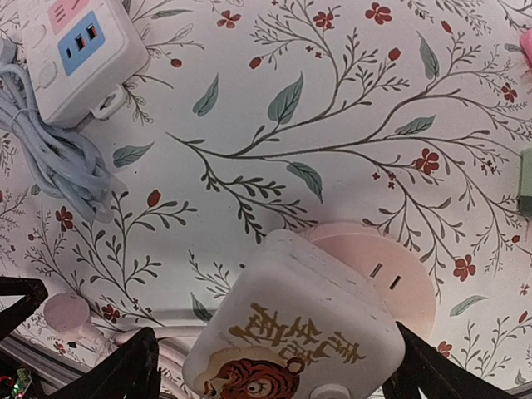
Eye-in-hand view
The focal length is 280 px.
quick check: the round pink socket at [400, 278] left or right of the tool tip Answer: right
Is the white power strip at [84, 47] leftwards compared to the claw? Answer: Yep.
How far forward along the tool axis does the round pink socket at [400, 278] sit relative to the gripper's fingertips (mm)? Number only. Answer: 33
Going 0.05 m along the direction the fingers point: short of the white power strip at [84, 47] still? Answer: Yep.
